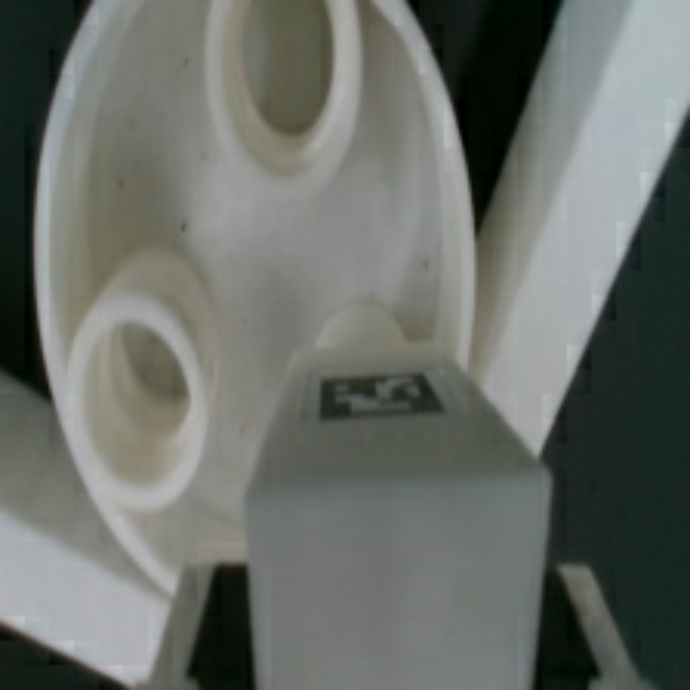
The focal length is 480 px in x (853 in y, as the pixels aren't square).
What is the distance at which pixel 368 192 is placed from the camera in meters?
0.129

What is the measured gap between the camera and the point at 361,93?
4.83 inches

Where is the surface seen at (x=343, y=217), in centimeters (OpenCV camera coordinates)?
(-0.2, -1.9, 13.1)

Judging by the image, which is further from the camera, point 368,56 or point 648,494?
point 648,494

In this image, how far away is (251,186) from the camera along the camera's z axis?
128mm

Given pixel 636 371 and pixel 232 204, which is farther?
pixel 636 371

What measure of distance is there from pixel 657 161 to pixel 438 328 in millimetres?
54

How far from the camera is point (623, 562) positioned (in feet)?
0.580

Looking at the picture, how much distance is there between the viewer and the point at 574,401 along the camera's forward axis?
0.523 feet

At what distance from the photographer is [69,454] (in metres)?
0.139

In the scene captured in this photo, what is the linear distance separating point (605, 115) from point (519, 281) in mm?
27

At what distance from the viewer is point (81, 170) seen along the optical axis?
0.114 metres

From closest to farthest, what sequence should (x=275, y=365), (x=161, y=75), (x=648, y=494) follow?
(x=161, y=75), (x=275, y=365), (x=648, y=494)

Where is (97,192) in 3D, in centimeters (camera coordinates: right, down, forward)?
(-6.2, -2.0, 12.0)

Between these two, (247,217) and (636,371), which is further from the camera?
(636,371)

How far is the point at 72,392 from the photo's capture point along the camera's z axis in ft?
0.376

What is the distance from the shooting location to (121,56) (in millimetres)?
115

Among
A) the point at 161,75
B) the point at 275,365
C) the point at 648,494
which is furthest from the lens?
the point at 648,494

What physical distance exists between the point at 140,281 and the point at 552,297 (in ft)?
0.324

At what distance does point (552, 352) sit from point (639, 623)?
0.106 metres

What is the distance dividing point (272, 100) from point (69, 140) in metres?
0.046

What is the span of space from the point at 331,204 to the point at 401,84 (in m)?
0.025

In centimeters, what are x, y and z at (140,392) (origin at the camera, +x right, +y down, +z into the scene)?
(-5.8, 0.8, 13.5)
